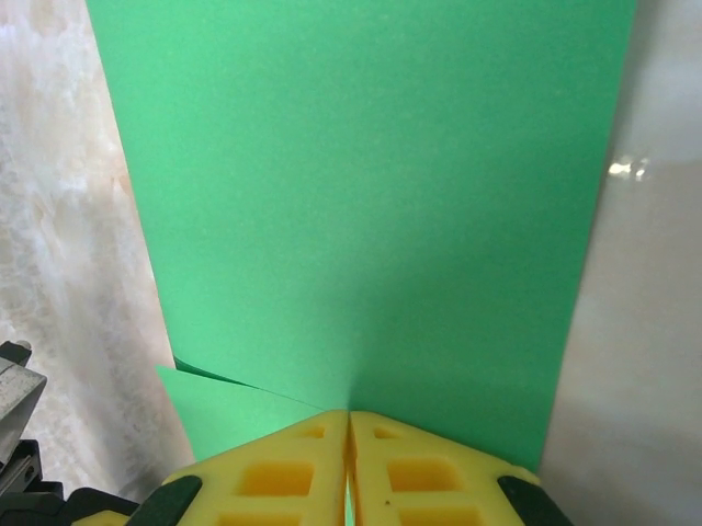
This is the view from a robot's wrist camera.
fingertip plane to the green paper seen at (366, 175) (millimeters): 8
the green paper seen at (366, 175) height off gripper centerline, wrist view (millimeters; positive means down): -54
